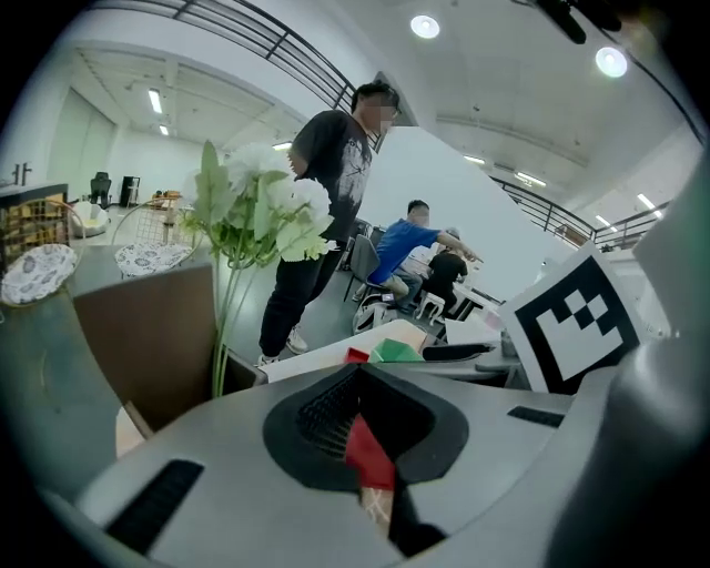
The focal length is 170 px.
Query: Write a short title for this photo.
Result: Flowers and People in a Bright Workspace
Query: Pick the farther one: the surface at (246, 246) or the point seen at (398, 351).
Result: Between the point seen at (398, 351) and the surface at (246, 246), the one that lies farther from the camera is the point seen at (398, 351).
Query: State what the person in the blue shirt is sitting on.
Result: The person in the blue shirt is sitting on a chair.
Query: Estimate the real-world distance between the point seen at (398, 351) and the surface at (468, 144). Give it in cm.
Result: distance from the point seen at (398, 351) to the surface at (468, 144) is roughly 671 centimeters
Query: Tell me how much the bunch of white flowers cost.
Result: I can't tell from the photo what the flowers cost.
Query: What's the depth of the surface at (468, 144) in this frame? Give it in cm.
Result: From where the picture was taken, the surface at (468, 144) is about 380 centimeters away.
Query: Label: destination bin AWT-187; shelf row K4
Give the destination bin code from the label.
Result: The destination bin code is AWT-187.
